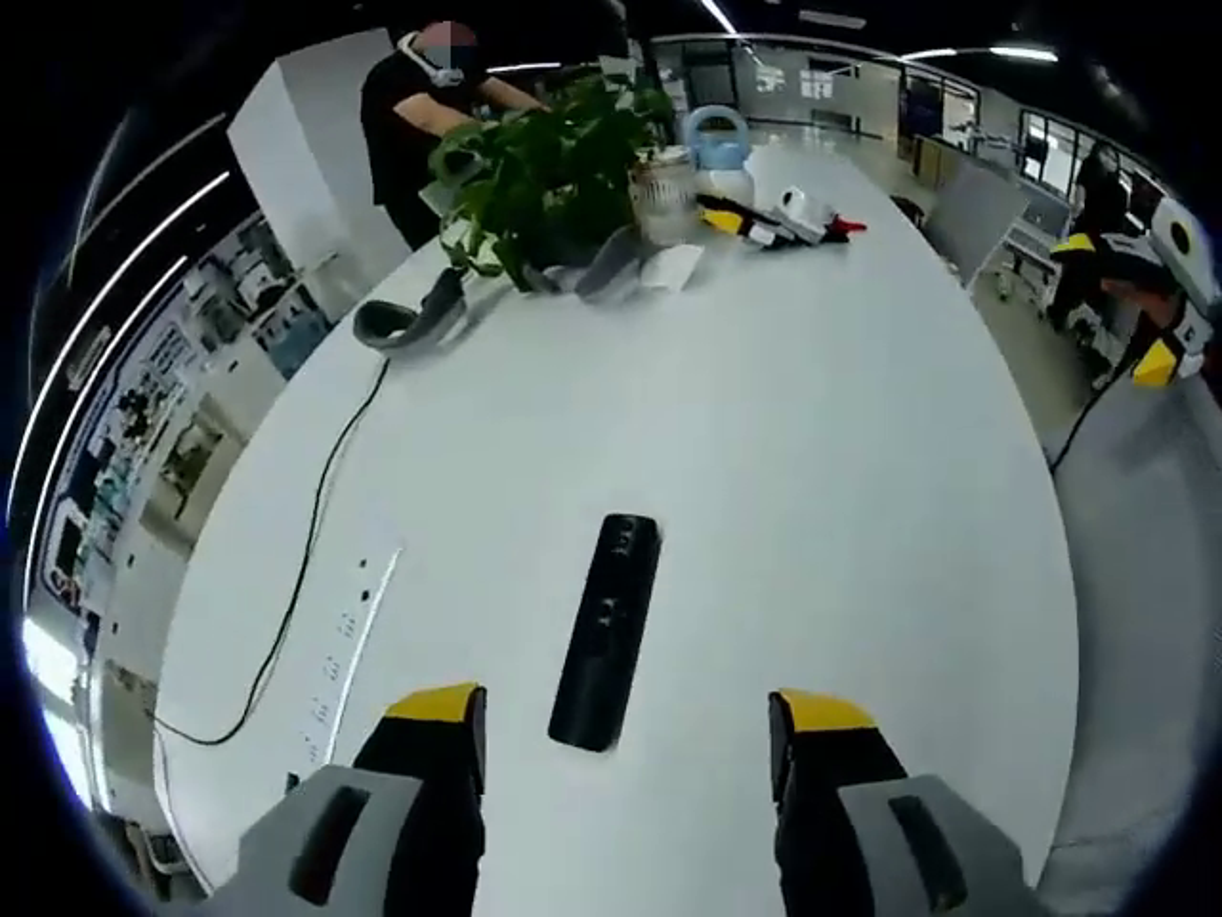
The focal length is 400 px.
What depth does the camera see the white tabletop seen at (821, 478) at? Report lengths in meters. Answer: 0.267m
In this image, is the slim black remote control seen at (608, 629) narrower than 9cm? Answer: Yes
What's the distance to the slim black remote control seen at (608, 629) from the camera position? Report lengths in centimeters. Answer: 22.8cm
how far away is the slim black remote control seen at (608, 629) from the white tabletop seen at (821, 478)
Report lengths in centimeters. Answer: 18.0cm
